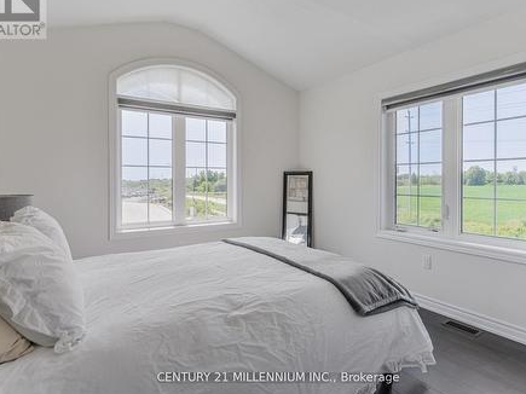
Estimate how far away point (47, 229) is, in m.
1.63
